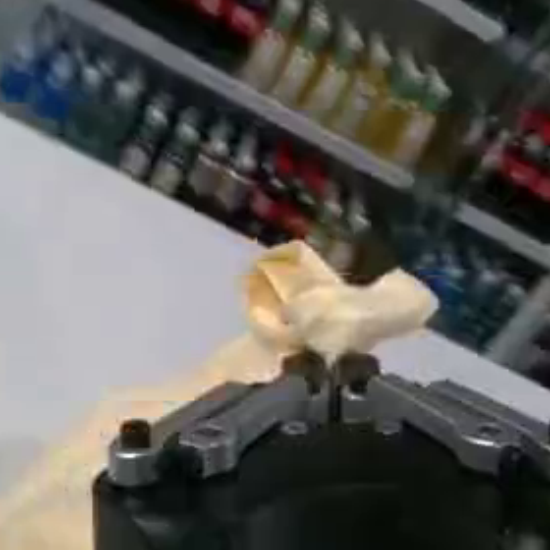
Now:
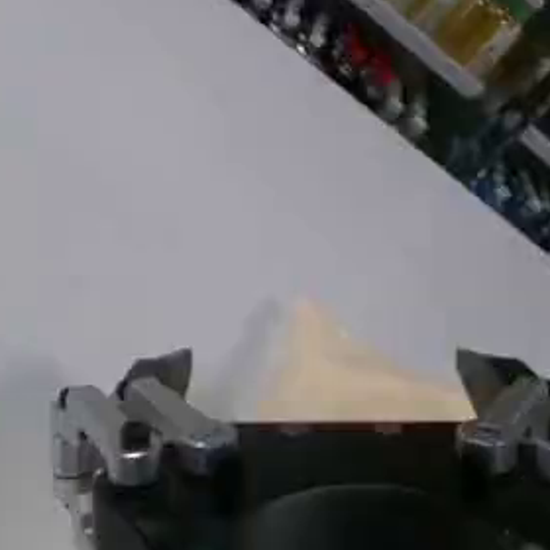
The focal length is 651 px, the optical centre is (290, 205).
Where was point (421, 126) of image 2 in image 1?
[363, 224]
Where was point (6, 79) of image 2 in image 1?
out of view
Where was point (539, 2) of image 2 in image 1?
[444, 92]
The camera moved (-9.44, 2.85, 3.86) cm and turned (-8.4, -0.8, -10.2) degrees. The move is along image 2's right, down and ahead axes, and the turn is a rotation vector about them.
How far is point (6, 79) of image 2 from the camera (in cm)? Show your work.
In image 1: out of view, so can't triangulate
Depth by eye ≈ 31.2 cm
